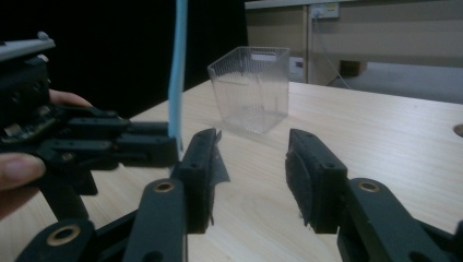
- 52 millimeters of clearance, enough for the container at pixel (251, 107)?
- no
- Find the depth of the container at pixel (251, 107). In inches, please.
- 14.7 inches
